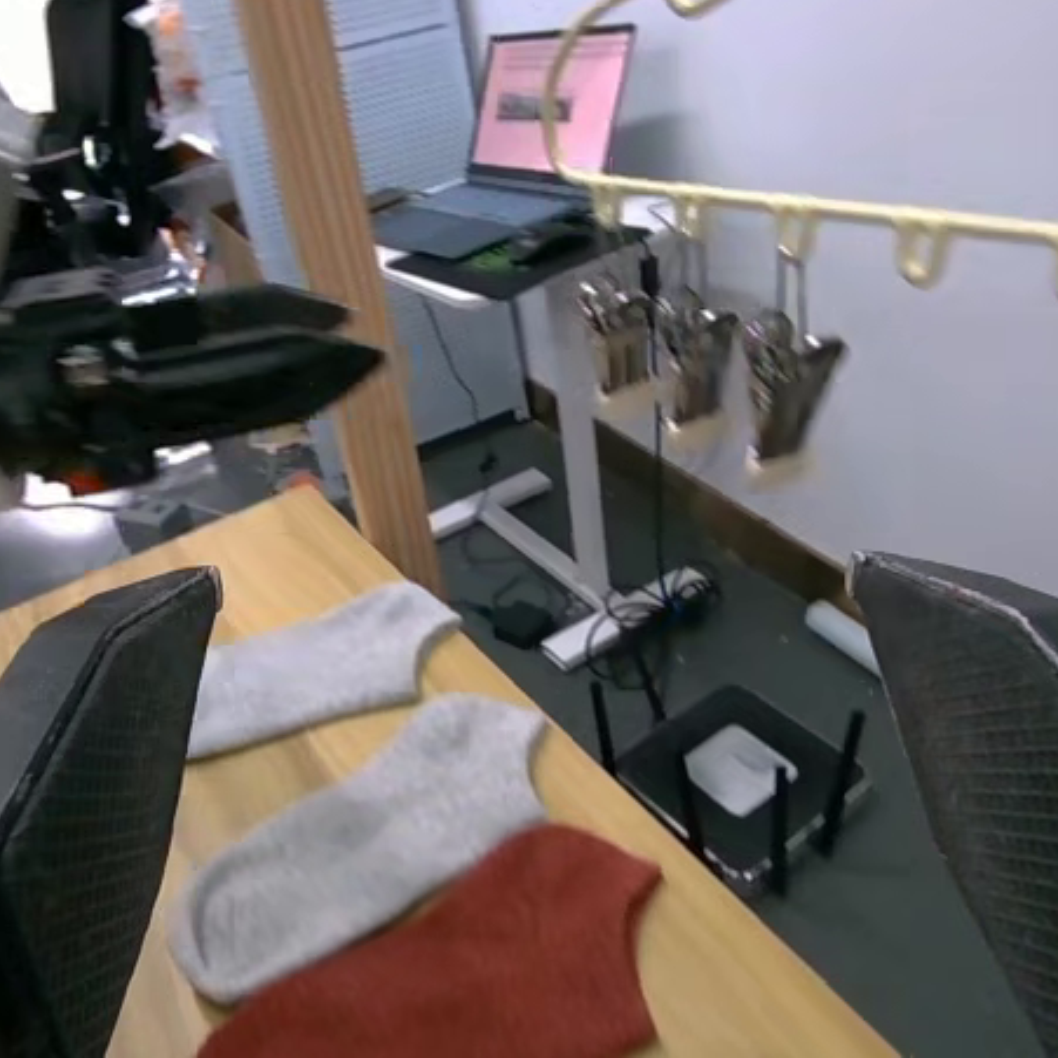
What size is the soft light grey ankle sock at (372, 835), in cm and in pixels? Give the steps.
Physical size: about 18.8 cm
Edges: (178, 965), (543, 722)
Apparent size = sqrt((543 - 178)^2 + (965 - 722)^2) = 438 px
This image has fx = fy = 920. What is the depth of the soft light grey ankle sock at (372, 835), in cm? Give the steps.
Depth = focal length * physical size / apparent size = 920 * 18.8 / 438 = 39.5 cm
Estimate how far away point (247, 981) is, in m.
0.348
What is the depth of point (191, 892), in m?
0.384
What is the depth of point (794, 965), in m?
0.329
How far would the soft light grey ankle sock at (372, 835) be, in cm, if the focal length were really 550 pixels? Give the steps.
Depth = focal length * physical size / apparent size = 550 * 18.8 / 438 = 23.6 cm
